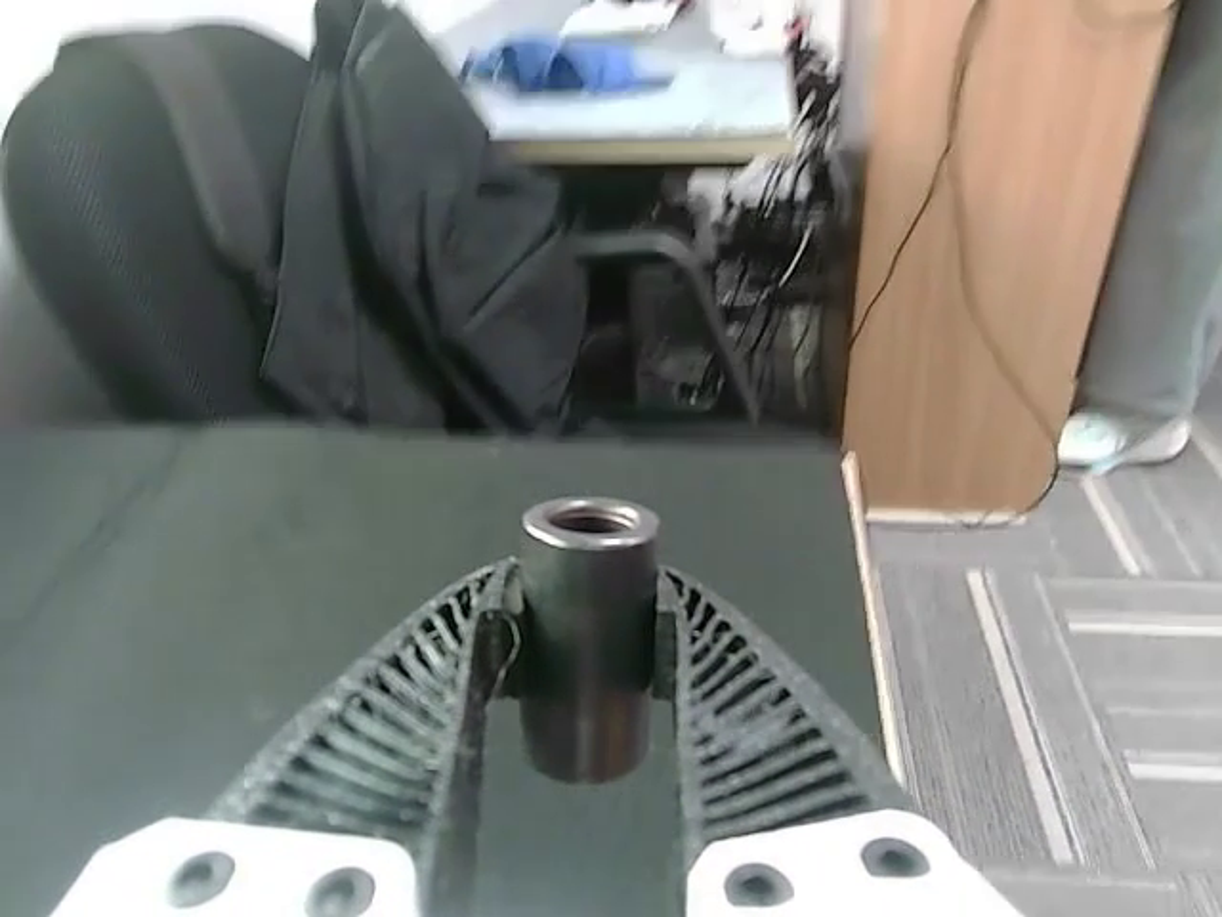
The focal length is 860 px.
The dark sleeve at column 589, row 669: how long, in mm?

41

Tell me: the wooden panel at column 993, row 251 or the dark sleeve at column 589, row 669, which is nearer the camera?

dark sleeve

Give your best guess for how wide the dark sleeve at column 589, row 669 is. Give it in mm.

18

